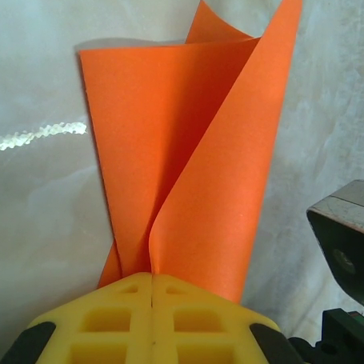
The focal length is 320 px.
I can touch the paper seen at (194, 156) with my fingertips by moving 1.2 centimetres to the right, 3.8 centimetres up and 1.3 centimetres forward.
